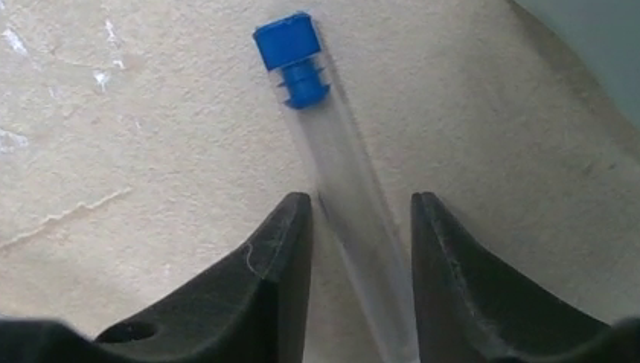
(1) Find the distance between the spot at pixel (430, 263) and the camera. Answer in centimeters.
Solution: Around 9.9 centimeters.
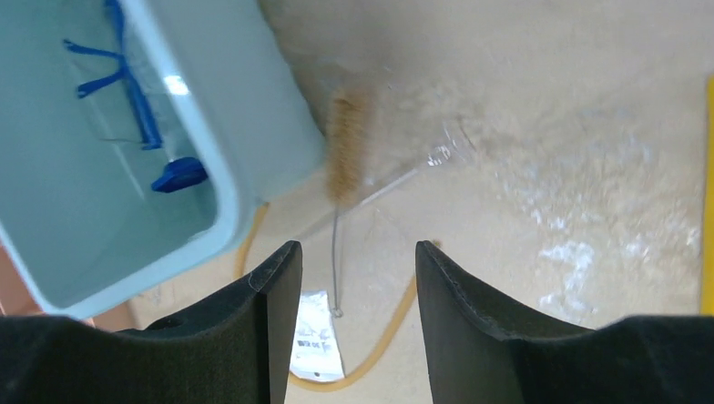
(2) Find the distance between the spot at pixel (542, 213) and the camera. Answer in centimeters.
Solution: Around 26.7 centimeters.
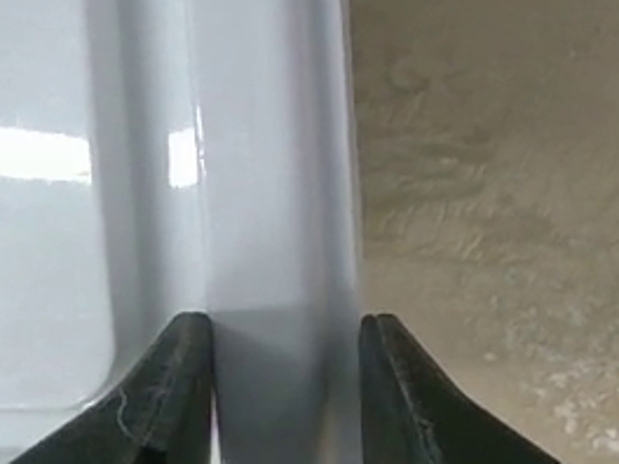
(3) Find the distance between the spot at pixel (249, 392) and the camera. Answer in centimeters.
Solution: Around 14.5 centimeters.
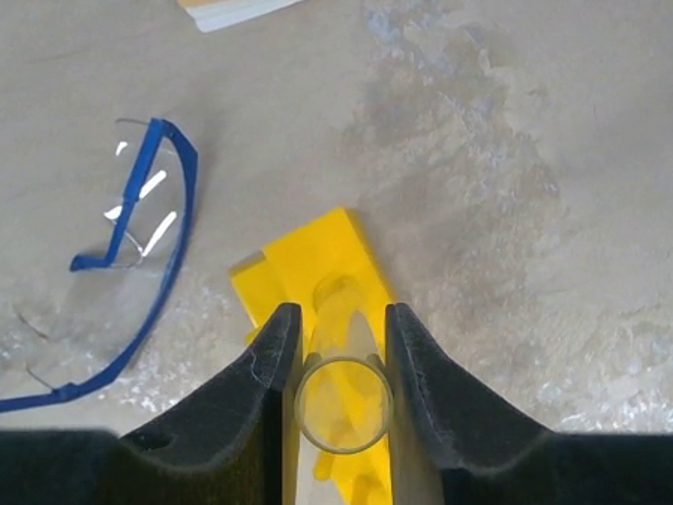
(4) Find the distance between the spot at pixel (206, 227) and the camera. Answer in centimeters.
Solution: Around 36.7 centimeters.
